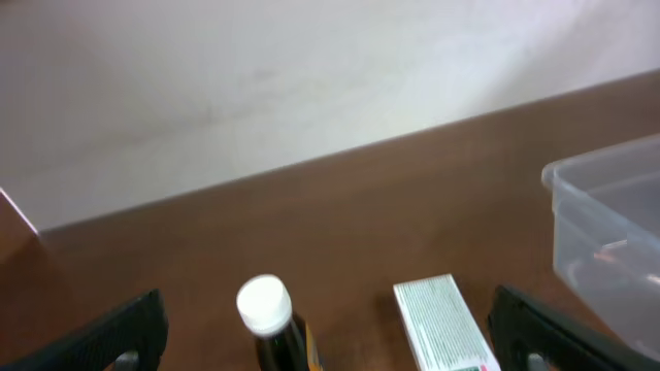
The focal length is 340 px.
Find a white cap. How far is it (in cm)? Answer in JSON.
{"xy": [262, 298], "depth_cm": 17.4}
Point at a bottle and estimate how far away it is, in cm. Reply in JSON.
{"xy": [278, 328], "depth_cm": 17.7}
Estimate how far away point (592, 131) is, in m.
0.494
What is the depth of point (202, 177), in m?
0.650
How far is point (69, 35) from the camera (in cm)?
52.1
